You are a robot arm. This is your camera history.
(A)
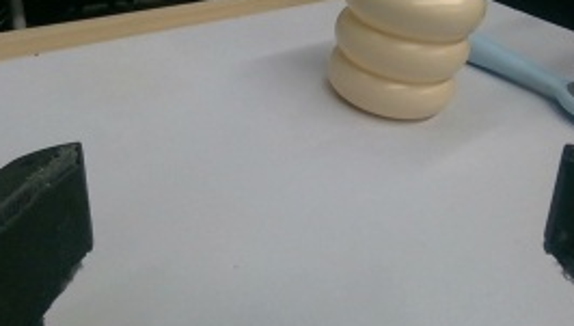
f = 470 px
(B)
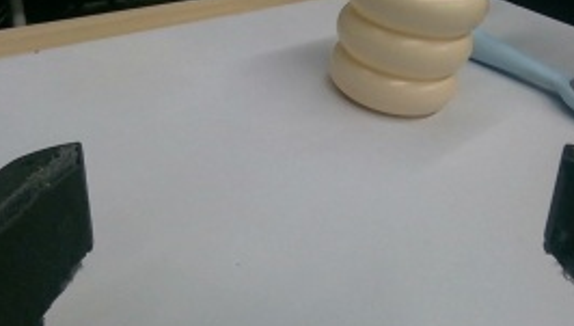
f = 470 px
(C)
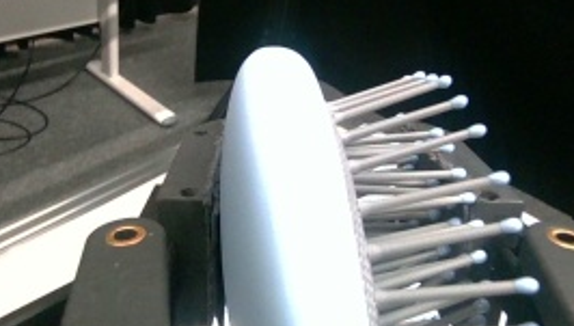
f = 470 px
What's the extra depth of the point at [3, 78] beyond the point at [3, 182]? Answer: about 359 millimeters
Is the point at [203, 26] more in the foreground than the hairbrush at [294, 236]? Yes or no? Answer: no
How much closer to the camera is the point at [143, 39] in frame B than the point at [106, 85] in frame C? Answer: 1352 millimeters
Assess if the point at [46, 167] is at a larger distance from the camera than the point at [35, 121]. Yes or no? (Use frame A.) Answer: no
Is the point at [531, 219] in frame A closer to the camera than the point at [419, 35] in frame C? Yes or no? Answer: yes
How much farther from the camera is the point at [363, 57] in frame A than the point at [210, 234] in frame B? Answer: 92 millimeters
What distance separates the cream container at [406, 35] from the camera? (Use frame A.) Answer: about 313 millimeters
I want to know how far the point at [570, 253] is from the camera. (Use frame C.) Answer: about 74 millimeters
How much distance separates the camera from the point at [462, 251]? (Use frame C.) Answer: about 82 millimeters
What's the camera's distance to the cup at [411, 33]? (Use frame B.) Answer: about 312 millimeters
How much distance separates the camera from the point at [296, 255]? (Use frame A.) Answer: about 242 millimeters
